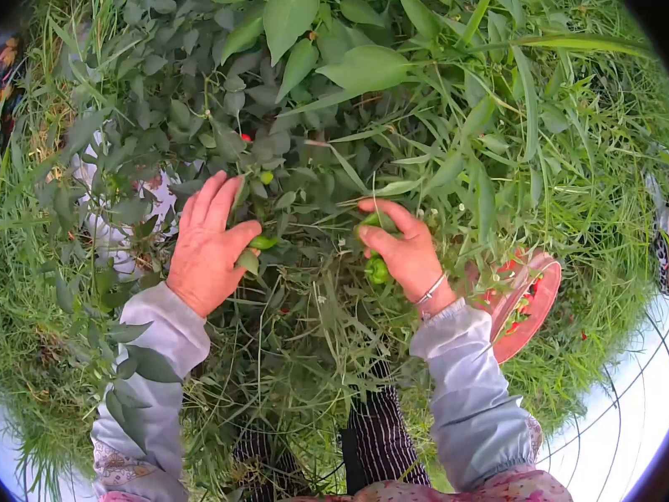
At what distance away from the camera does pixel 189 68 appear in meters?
0.19

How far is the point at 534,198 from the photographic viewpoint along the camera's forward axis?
0.767 ft

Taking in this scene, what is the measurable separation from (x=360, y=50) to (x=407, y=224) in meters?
0.20

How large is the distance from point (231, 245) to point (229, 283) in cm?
3.9

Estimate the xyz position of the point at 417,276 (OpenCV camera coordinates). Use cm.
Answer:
(8.7, 2.7, 25.7)

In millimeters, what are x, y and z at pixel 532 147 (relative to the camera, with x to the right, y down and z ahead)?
(111, -57, 102)

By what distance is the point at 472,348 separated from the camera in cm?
23.0

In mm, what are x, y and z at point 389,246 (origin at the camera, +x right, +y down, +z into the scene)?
(60, -5, 271)

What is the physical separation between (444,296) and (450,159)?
0.15m

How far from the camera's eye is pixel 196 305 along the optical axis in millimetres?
222

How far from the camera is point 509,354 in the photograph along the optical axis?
1.876 ft

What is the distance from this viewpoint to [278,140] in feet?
0.85

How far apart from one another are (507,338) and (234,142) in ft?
2.65

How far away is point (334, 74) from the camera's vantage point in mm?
119

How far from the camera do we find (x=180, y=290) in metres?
0.22

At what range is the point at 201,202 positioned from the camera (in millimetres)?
237
